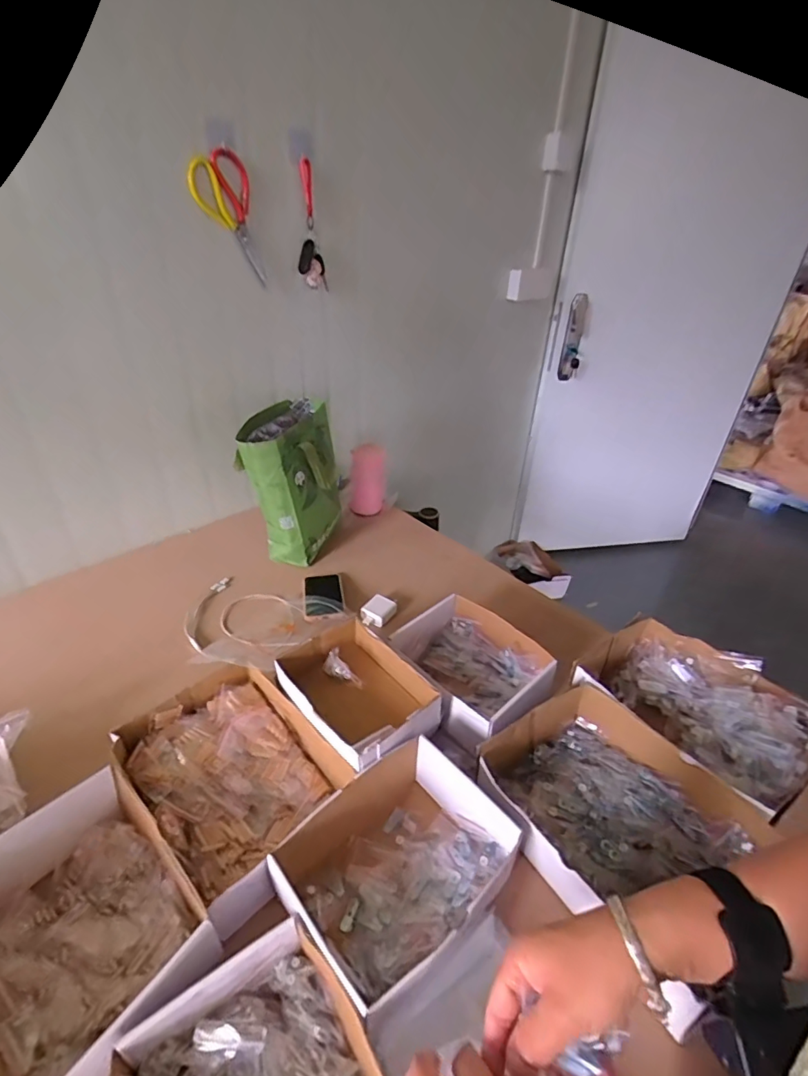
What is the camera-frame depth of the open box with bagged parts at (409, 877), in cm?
58.0
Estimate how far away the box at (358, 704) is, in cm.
73.3
